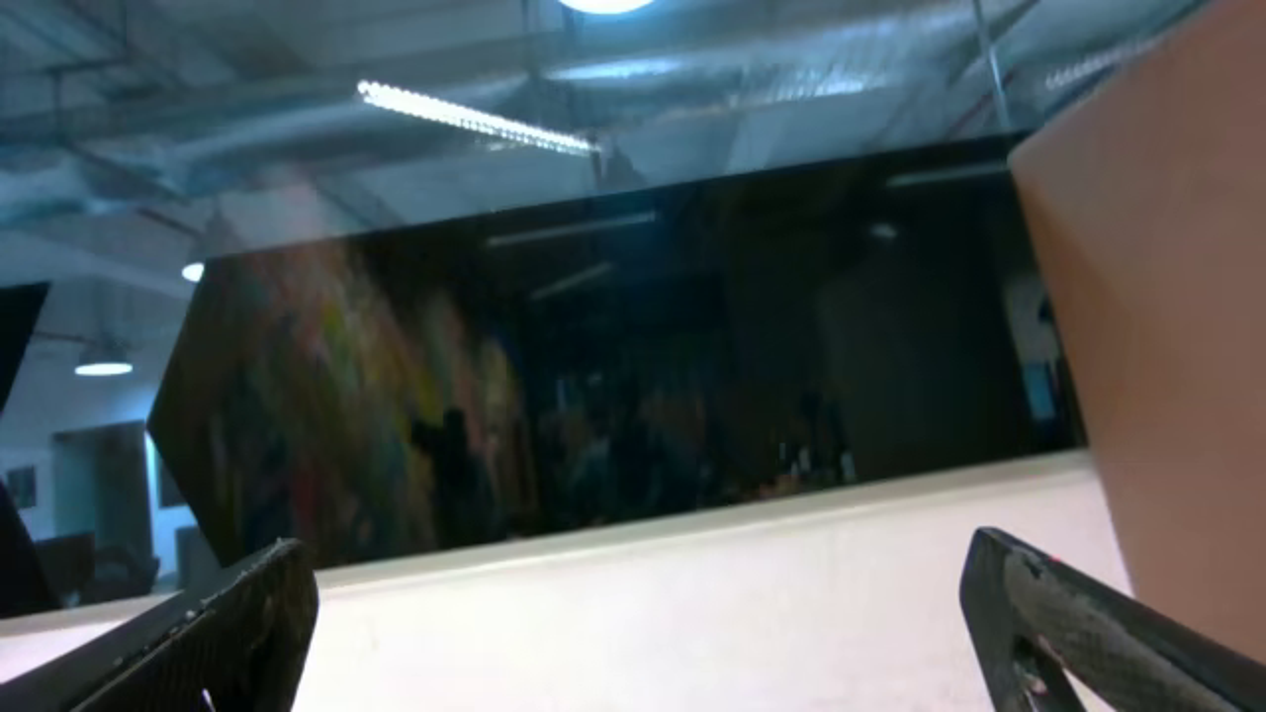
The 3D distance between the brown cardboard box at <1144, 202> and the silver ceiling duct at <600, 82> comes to 193.1 centimeters.
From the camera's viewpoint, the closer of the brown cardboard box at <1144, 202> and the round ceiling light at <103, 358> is the brown cardboard box.
